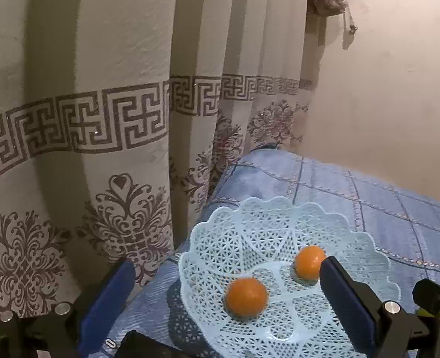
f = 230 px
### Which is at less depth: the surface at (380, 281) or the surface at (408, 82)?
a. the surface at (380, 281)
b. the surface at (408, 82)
a. the surface at (380, 281)

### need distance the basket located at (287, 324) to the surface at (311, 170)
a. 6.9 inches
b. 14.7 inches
b. 14.7 inches

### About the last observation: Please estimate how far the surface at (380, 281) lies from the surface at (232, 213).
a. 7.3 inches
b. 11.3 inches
a. 7.3 inches

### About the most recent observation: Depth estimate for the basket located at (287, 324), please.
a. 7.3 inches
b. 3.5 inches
a. 7.3 inches

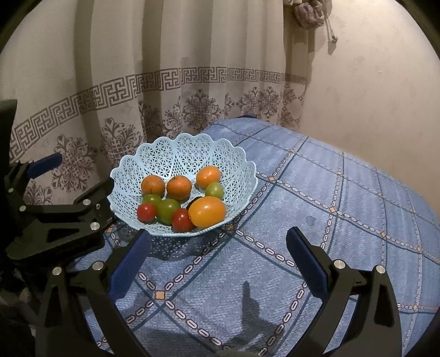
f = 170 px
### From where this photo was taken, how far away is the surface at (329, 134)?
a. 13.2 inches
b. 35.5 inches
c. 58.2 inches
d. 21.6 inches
b. 35.5 inches

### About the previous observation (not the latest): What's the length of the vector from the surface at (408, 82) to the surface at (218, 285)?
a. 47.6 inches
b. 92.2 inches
a. 47.6 inches

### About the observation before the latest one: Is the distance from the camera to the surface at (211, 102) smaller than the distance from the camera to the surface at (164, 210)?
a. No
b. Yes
a. No

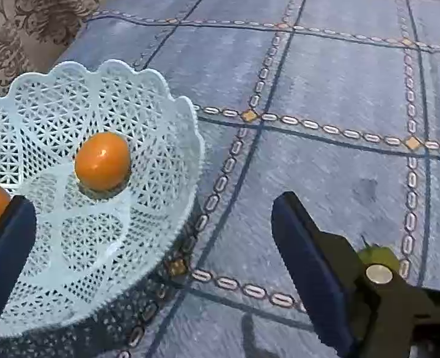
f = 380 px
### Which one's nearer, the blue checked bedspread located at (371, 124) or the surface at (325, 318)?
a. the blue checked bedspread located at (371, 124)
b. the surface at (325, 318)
b. the surface at (325, 318)

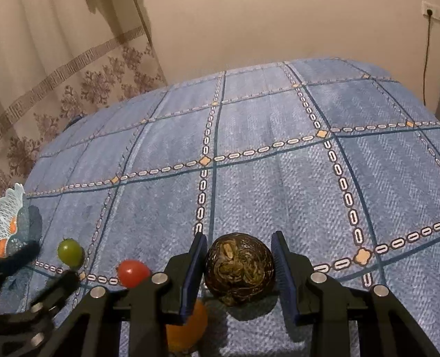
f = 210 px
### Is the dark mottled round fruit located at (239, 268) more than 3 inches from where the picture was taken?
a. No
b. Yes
b. Yes

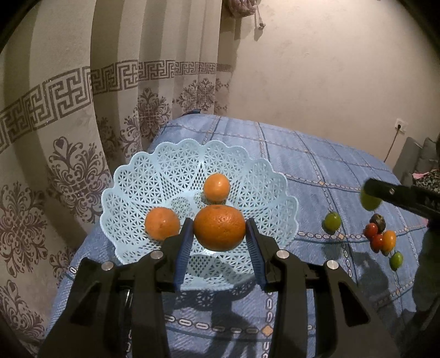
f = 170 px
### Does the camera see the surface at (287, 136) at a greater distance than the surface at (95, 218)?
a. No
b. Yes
b. Yes

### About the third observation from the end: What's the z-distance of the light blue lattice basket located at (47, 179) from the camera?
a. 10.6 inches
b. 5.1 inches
a. 10.6 inches

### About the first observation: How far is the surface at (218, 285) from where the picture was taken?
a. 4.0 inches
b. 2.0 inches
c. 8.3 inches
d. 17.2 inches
c. 8.3 inches

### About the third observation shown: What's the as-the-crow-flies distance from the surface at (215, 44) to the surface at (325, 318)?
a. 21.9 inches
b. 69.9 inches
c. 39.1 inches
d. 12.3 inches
d. 12.3 inches

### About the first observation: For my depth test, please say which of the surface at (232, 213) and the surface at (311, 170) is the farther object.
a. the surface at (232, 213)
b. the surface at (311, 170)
b. the surface at (311, 170)

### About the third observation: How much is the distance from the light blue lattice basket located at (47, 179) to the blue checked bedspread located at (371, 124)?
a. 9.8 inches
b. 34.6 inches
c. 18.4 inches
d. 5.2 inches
a. 9.8 inches

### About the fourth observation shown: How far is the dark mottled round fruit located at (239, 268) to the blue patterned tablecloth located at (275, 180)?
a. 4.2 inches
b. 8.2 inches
a. 4.2 inches

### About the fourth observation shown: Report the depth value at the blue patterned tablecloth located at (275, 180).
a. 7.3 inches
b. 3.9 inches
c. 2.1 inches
a. 7.3 inches

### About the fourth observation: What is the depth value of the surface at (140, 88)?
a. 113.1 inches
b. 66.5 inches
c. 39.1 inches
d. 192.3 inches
c. 39.1 inches

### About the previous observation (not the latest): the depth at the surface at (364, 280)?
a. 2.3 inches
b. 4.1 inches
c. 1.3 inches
b. 4.1 inches

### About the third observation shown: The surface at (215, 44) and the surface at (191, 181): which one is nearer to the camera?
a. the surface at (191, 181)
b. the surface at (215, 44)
a. the surface at (191, 181)

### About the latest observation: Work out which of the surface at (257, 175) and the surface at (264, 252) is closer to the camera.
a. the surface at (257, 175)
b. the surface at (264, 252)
b. the surface at (264, 252)

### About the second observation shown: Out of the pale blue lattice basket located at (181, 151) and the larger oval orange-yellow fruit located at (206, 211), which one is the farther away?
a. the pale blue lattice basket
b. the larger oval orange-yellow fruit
a. the pale blue lattice basket

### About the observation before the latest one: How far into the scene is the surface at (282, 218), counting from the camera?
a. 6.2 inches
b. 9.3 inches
a. 6.2 inches

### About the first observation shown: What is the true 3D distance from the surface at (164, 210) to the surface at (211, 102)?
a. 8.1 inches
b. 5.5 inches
b. 5.5 inches

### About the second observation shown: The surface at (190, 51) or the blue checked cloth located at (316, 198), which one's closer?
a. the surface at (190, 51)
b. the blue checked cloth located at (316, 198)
b. the blue checked cloth located at (316, 198)

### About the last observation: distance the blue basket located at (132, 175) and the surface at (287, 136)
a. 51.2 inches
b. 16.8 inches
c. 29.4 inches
b. 16.8 inches

